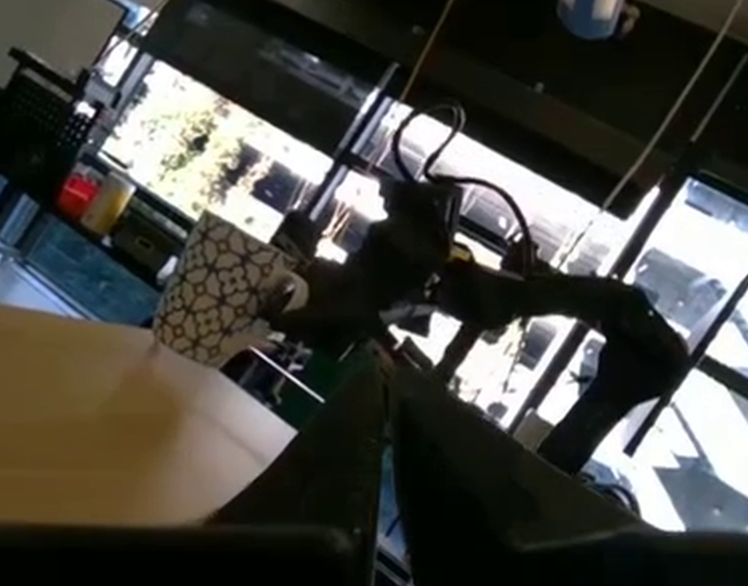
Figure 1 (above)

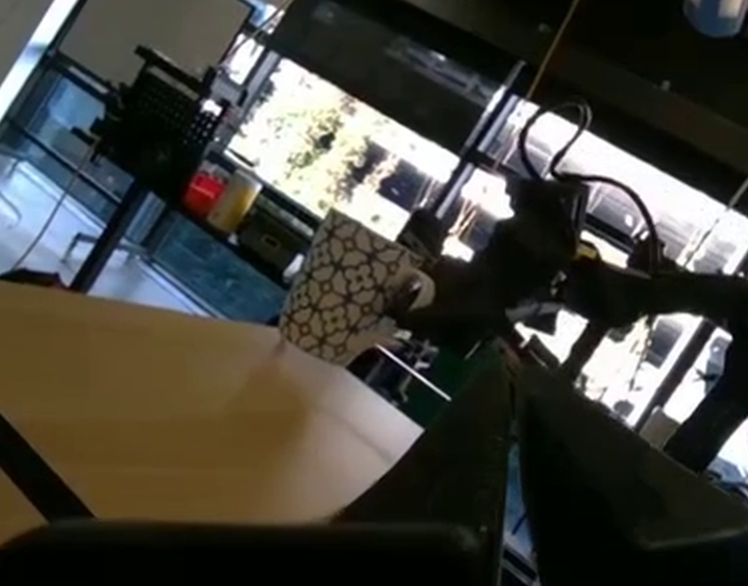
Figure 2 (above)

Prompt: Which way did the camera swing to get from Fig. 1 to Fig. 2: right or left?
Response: Left

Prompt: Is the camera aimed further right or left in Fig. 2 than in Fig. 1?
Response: Left

